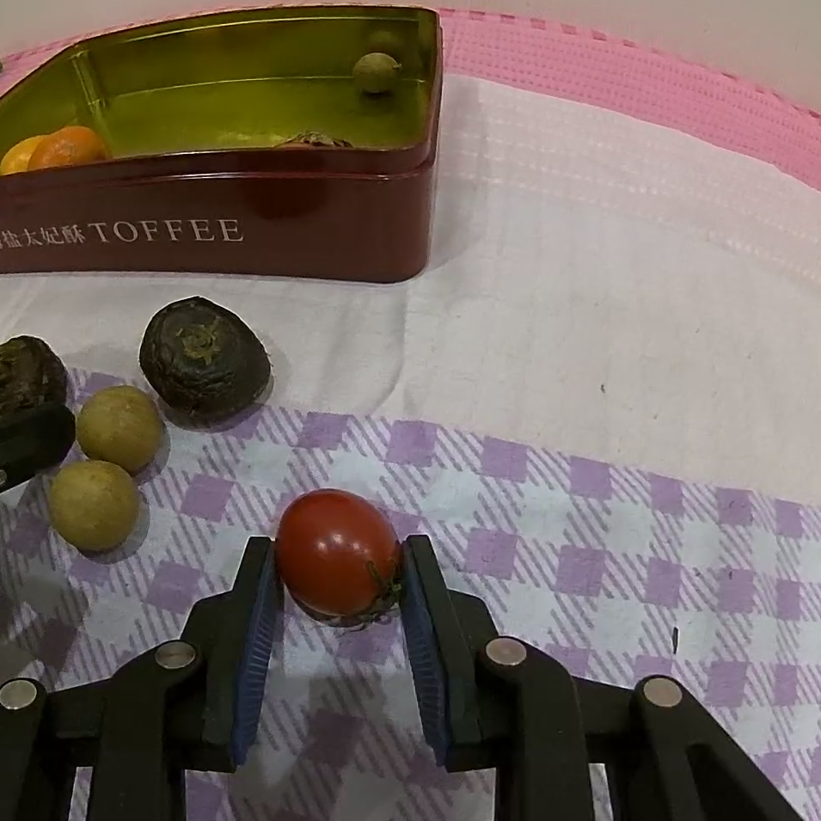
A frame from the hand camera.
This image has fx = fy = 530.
Not the length, the width: how wide is the red tomato seen at x=338, y=550?
(a) 16 millimeters
(b) 27 millimeters
(c) 49 millimeters
(d) 9 millimeters
b

Not the length, the width: how wide is the dark fruit seen at x=204, y=360?
(a) 32 millimeters
(b) 21 millimeters
(c) 14 millimeters
a

Give the depth of the red tomato seen at x=338, y=550 relative to the camera.
(a) 173 millimeters
(b) 107 millimeters
b

Please report the distance between the lens and the dark fruit seen at x=204, y=360.
(a) 230 millimeters
(b) 140 millimeters
b

